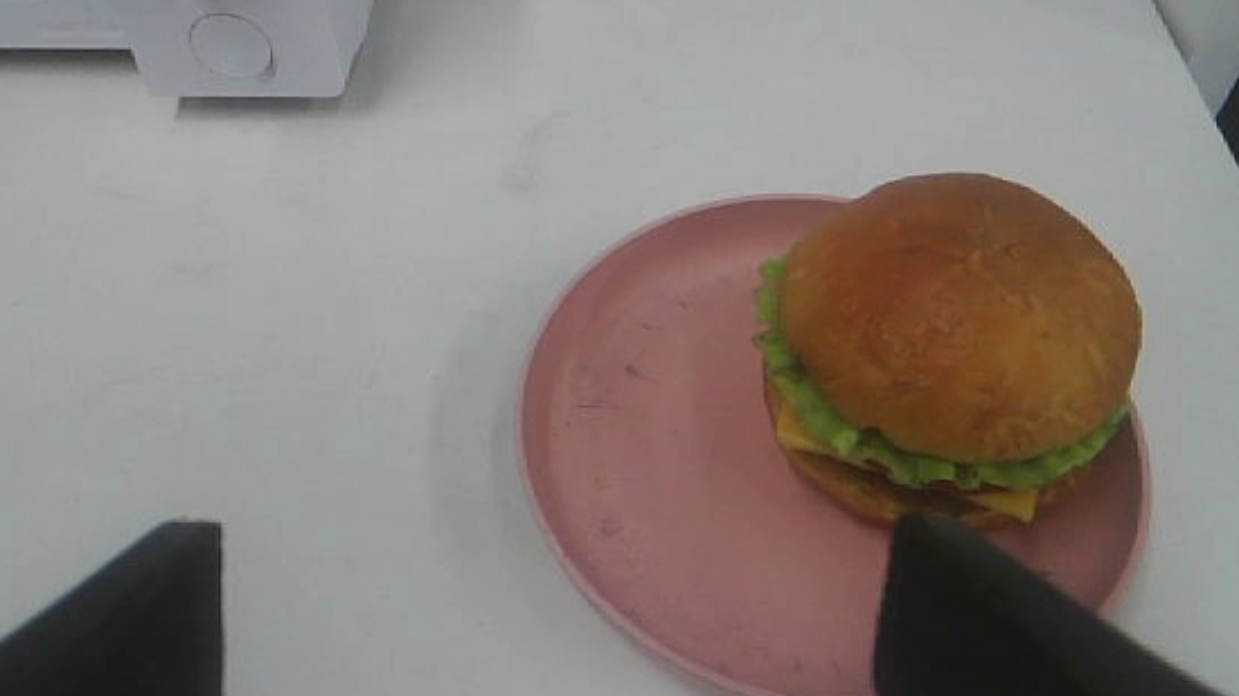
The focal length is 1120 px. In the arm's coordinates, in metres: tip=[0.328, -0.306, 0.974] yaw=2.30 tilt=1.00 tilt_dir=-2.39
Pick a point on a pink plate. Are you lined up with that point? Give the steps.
Pink plate: at (654, 462)
Going straight down, the gripper lands: below the picture
Offset right in the picture ≈ 0.034 m
Offset up in the picture ≈ 0.146 m
Picture right, in the arm's axes = (cos(yaw), sin(yaw)) = (cos(2.30), sin(2.30)) = (-0.666, 0.746)
Picture up, in the arm's axes = (-sin(yaw), cos(yaw)) = (-0.746, -0.666)
Move = offset right × picture right + offset up × picture up = 0.034 × (-0.666, 0.746) + 0.146 × (-0.746, -0.666) = (-0.132, -0.072) m
Target = tip + move = (0.328, -0.306) + (-0.132, -0.072) = (0.196, -0.378) m
Length of the move = √((-0.132)² + (-0.072)²) = 0.150 m
Lined up (within 0.02 m)? 0.150 ≥ 0.02, so no
